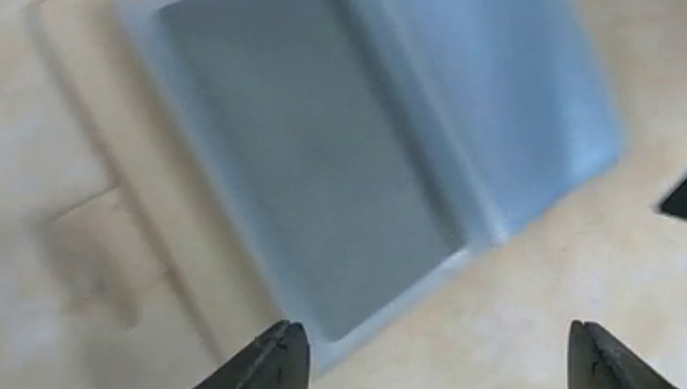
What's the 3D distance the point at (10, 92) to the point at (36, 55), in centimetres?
They're about 1.0 centimetres apart.
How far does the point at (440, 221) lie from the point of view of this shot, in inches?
8.5 inches, roughly.
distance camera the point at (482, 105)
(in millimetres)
Approximately 225 millimetres.
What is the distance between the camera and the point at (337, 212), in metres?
About 0.199 metres from the camera.
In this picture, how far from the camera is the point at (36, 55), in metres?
Around 0.182 metres.
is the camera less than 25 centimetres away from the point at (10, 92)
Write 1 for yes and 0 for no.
1
